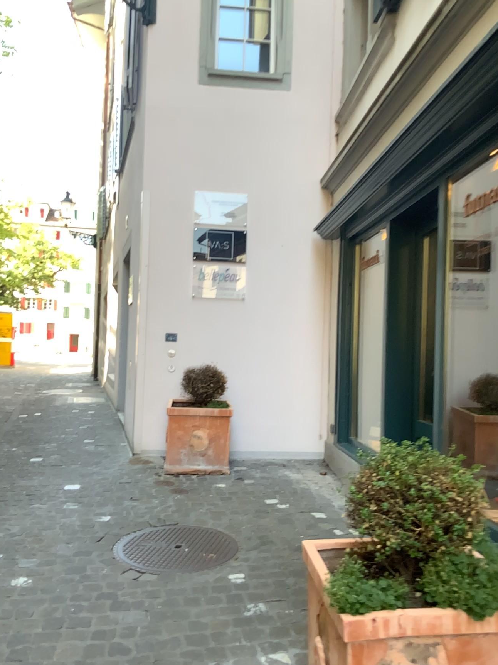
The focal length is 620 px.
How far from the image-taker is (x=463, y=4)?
281 centimetres

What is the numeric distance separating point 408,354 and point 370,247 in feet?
3.40

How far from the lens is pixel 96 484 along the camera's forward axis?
4.65 meters

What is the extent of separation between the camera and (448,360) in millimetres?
3334

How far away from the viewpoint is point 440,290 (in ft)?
10.8

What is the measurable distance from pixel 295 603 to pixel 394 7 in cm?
367

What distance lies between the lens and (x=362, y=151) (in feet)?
15.0

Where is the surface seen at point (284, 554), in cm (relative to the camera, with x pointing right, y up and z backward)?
(19, -122, -337)

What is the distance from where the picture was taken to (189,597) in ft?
9.38

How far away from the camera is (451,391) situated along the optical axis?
3.32 m

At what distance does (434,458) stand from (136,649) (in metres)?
1.45

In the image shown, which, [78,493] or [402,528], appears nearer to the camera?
[402,528]

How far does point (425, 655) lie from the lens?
1.62m

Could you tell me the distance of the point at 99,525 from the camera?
380cm

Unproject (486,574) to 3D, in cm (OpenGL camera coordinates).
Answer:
(65, -66, -166)

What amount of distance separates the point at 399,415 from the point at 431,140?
203cm

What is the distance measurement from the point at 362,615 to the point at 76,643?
4.60 ft

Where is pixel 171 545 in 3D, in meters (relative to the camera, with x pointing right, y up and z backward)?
(-0.44, -1.21, -3.50)

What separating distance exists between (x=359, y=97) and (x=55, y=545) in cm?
381
